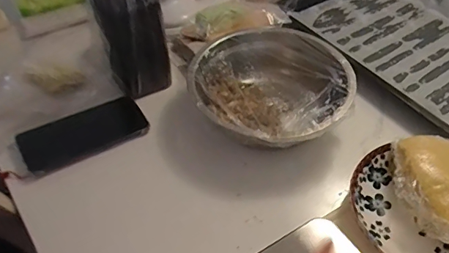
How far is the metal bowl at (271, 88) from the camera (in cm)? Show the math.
Edges: (186, 87), (356, 87)
Physical size ~ 23.3 cm
Size in the image = 356 - 186 = 170 px
Focal length ~ 410 px
Distance from the camera = focal length * physical size / size in the image = 410 * 23.3 / 170 = 56.2 cm
